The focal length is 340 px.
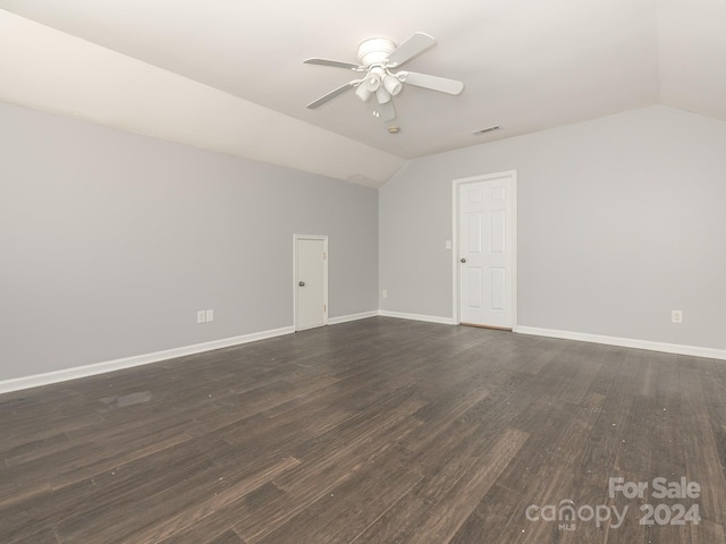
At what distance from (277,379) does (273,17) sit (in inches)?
109

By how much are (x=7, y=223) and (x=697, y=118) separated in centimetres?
648

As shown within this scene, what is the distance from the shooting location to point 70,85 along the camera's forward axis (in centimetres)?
284

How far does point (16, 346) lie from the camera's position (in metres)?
2.82

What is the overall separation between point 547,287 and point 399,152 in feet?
9.62

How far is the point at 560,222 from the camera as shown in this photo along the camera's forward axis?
174 inches

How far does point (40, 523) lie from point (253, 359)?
2.24 meters

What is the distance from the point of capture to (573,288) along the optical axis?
4344mm

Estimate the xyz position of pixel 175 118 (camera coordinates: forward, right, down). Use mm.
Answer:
(3473, -1892, -1549)

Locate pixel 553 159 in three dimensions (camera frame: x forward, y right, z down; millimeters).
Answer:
(4461, 2459, -1461)

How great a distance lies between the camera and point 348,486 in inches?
63.1

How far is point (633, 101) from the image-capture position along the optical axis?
12.0ft

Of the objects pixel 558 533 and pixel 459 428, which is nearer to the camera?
pixel 558 533

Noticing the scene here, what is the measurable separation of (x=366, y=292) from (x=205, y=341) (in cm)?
289

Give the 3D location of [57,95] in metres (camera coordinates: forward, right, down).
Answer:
(2.87, -2.55, -1.47)

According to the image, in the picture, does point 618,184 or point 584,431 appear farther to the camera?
point 618,184

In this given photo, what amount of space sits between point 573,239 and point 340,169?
338 centimetres

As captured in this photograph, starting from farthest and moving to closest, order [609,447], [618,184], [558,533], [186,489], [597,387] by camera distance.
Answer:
[618,184]
[597,387]
[609,447]
[186,489]
[558,533]

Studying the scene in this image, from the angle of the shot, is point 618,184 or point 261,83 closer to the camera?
point 261,83

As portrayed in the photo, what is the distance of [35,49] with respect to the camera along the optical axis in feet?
8.28

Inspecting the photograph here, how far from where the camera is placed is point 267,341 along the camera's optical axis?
4.43 meters

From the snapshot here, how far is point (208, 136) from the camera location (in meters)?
3.84

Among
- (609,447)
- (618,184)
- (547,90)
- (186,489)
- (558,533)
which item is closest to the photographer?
(558,533)
